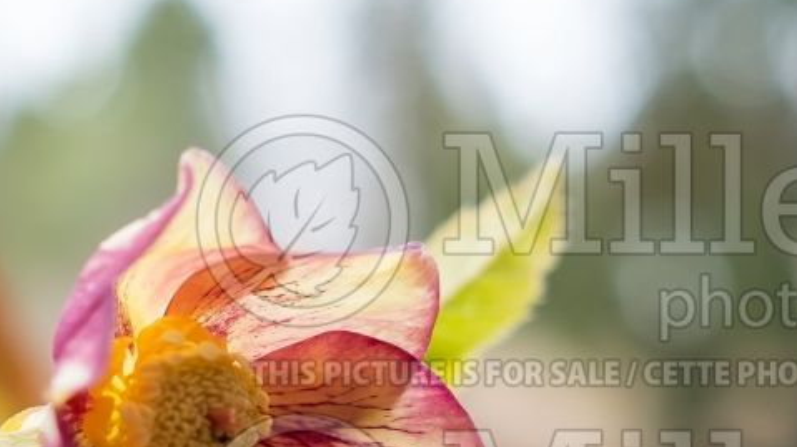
distance camera the pink flower petal at 313,298
Report lengths in inches. Just the number.
9.3
If I'm looking through this camera, how far away is the hellebore flower at 248,431, in inches? Just the number.
9.1
In this picture, how far from the camera is point 398,417, in inches? Just the number.
9.4
Can you measure the pink flower petal at 313,298 to the hellebore flower at 248,431, in inches? Just the number.
0.7
Find the depth of point 203,233. Report lengths in inches. Just the number.
9.0
